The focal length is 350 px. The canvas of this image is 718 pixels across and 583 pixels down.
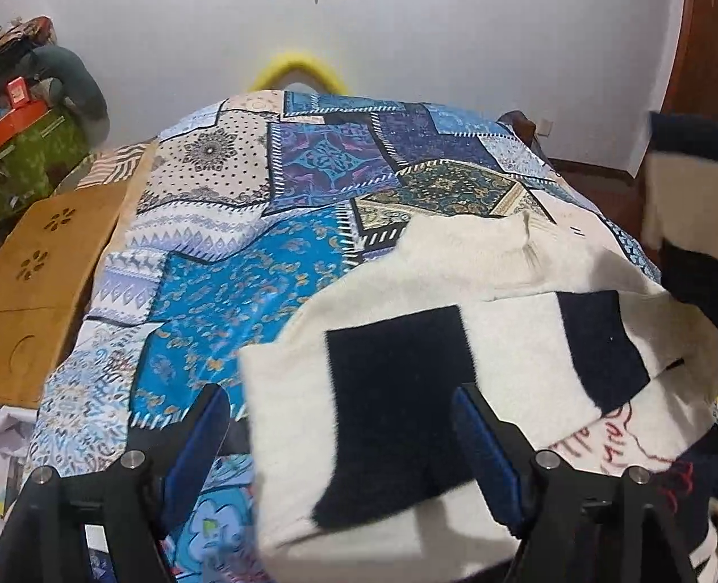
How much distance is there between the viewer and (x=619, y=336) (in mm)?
266

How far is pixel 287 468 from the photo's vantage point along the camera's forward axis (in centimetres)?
18.3

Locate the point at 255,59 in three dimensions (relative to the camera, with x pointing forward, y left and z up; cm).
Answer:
(114.2, 40.4, 94.3)

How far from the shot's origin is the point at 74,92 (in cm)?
88.6

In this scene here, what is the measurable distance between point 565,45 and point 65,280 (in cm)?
208.6

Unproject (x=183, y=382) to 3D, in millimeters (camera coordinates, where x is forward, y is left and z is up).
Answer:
(266, 151, -79)

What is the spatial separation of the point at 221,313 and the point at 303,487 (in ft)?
0.715

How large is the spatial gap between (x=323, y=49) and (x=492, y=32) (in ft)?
2.500

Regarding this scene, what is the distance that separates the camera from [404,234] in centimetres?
32.0

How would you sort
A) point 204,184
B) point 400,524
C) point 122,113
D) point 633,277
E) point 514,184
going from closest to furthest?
point 400,524 → point 633,277 → point 514,184 → point 204,184 → point 122,113

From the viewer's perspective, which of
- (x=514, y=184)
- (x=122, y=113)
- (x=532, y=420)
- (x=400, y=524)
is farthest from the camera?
(x=122, y=113)

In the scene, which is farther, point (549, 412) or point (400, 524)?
point (549, 412)

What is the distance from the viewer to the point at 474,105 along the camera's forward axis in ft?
4.748

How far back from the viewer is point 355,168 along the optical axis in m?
0.545

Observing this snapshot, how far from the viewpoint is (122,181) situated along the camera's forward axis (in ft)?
1.954

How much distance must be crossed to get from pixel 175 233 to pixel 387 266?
31.5cm

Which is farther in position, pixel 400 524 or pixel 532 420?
pixel 532 420

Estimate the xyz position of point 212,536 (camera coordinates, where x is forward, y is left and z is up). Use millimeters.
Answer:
(174, 95, -162)

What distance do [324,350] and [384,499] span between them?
0.124 metres

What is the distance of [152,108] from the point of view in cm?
116.9

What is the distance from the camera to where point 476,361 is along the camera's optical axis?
0.235m

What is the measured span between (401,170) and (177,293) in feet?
1.180

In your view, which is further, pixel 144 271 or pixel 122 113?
pixel 122 113
